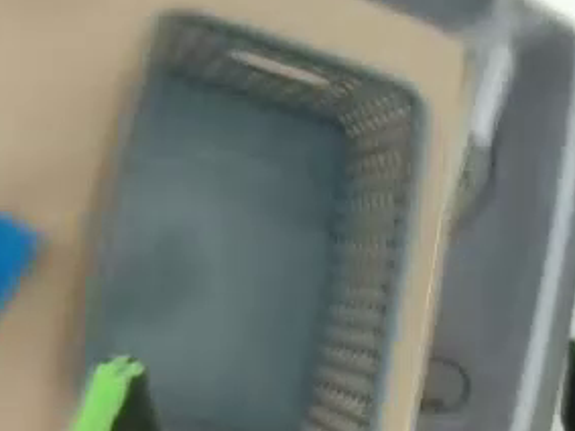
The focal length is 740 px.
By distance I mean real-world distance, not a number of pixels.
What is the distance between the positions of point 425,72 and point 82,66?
1.068 ft

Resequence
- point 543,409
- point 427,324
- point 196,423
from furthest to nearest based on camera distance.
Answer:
1. point 543,409
2. point 427,324
3. point 196,423

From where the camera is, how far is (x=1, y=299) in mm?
534

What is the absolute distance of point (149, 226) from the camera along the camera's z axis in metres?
0.592

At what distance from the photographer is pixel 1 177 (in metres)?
0.552

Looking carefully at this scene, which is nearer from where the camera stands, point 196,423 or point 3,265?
point 3,265

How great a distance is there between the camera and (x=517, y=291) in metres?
1.826

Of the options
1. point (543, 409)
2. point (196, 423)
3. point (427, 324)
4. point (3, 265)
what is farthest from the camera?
point (543, 409)

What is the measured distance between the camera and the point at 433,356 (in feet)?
5.675

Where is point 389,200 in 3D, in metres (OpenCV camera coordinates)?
(0.084, -0.013, 0.607)

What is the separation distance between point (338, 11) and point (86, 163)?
27.1 centimetres

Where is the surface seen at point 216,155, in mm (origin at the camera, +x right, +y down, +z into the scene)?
(-60, -50, 615)

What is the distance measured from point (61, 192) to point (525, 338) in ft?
5.014

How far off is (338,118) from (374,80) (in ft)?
0.316

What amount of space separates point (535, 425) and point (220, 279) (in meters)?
1.475

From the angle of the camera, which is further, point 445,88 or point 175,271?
point 445,88

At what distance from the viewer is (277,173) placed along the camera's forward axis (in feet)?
2.080

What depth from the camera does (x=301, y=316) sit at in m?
0.634

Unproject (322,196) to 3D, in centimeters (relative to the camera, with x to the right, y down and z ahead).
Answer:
(3.0, -1.7, 64.9)

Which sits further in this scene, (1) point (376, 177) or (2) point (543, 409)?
(2) point (543, 409)

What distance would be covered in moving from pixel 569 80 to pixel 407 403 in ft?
5.020

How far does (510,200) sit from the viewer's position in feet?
6.003

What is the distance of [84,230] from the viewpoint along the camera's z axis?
575 mm
